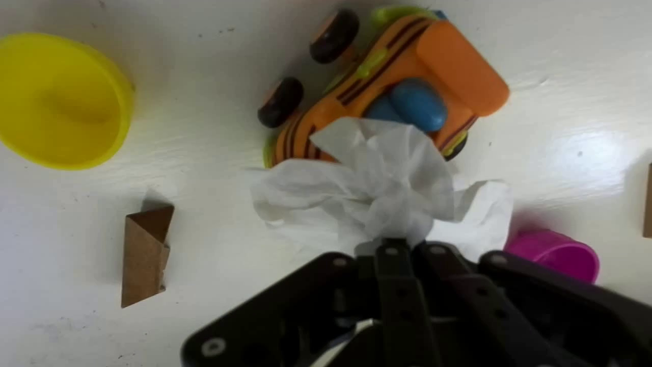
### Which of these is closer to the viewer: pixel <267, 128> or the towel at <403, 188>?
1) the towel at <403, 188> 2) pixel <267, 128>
1

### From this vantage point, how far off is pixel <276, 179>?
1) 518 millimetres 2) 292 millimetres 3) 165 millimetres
3

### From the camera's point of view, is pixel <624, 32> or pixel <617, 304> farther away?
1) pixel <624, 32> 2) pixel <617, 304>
1

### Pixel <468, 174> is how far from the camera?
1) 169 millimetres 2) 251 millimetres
2

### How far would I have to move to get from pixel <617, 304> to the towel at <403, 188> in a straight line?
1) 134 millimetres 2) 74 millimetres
2

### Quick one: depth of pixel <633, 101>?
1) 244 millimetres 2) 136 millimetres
1

